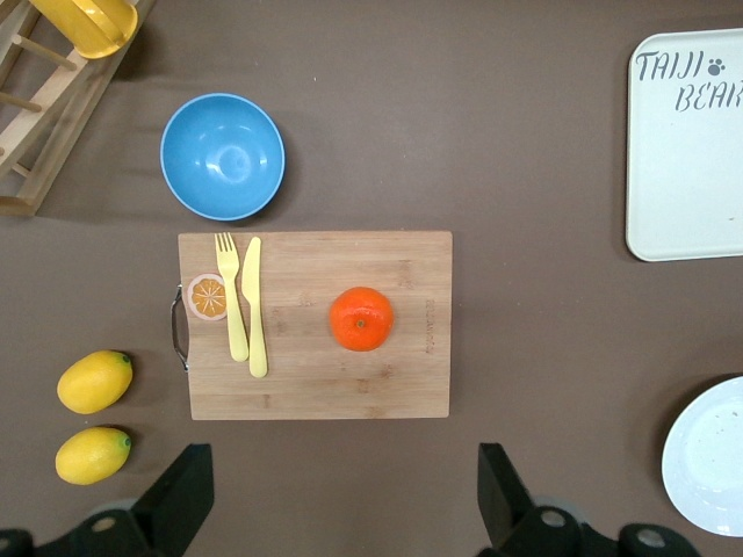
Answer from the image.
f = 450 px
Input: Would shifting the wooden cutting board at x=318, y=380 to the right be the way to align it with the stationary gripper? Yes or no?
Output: yes
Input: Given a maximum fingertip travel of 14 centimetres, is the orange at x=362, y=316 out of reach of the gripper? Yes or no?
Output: yes
